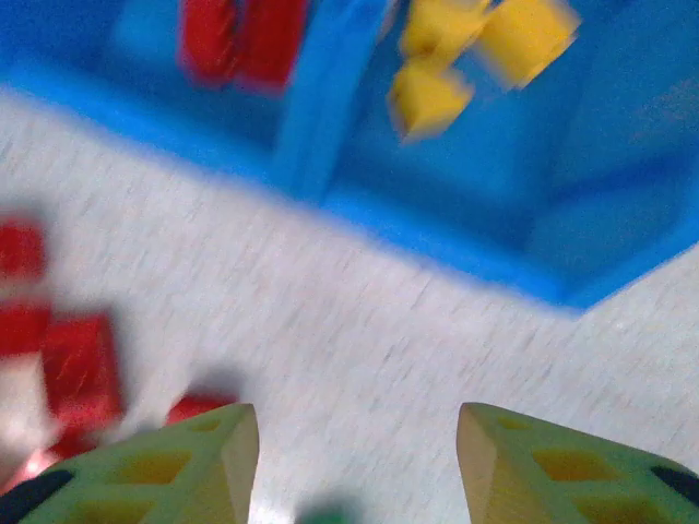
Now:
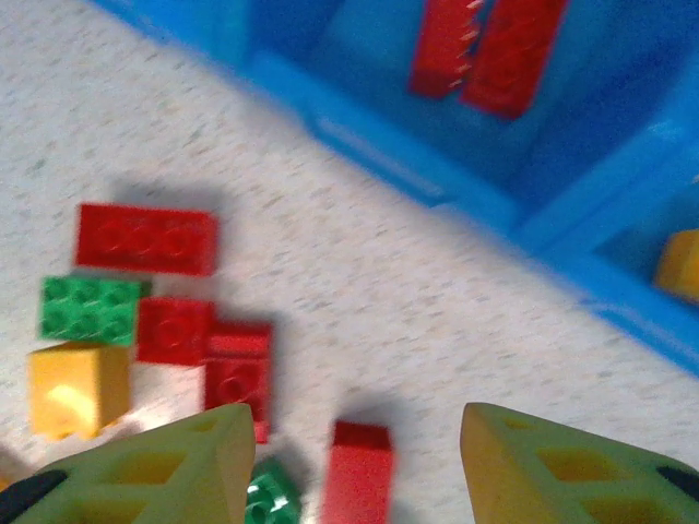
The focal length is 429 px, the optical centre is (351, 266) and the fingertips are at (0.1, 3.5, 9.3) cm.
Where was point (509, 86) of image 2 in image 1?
[270, 57]
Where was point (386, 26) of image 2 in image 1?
[165, 25]
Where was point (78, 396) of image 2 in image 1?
out of view
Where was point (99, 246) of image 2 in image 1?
out of view
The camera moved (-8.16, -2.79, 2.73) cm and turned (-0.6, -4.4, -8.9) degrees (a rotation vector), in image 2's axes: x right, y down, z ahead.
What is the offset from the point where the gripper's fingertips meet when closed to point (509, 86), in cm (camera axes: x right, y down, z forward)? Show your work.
In image 1: (270, 57)
Lens distortion: small
Without the rotation = (270, 57) rotated by (0.6, 4.4, 8.9) degrees = (337, 46)
Parallax in x = 337 - 509 = -172 px
Pixels from centre = 337 - 351 = -14 px
Depth = (focal length · move right - pixels from centre · move ahead) / parallax = (429 · (-8.16) - (-14) · 2.73) / (-172) = (-3500.64 - (-38.22)) / (-172) = -3462.42 / (-172) = 20.1 cm
Right of the camera = (x - centre x) · depth / focal length = (509 - 351) · 20.1 / 429 = 7.4 cm
Down from the camera = (y - centre y) · depth / focal length = (86 - 266) · 20.1 / 429 = -8.4 cm
From the fingertips = (right, down, depth) - fingertips = (7.4, -8.4, 20.1) - (0.1, 3.5, 9.3) = (7.3, -11.9, 10.8) cm
Would closing now pinch that exact spot? no
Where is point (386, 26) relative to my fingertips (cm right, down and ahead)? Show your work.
In image 1: (165, 25)
Lens distortion: small
Without the rotation = (165, 25) rotated by (0.6, 4.4, 8.9) degrees = (240, 3)
Parallax in x = 240 - 386 = -146 px
Pixels from centre = 240 - 351 = -111 px
Depth = (focal length · move right - pixels from centre · move ahead) / parallax = (429 · (-8.16) - (-111) · 2.73) / (-146) = (-3500.64 - (-303.03)) / (-146) = -3197.61 / (-146) = 21.9 cm
Right of the camera = (x - centre x) · depth / focal length = (386 - 351) · 21.9 / 429 = 1.8 cm
Down from the camera = (y - centre y) · depth / focal length = (26 - 266) · 21.9 / 429 = -12.3 cm
From the fingertips = (right, down, depth) - fingertips = (1.8, -12.3, 21.9) - (0.1, 3.5, 9.3) = (1.7, -15.8, 12.6) cm
Would closing now pinch that exact spot? no
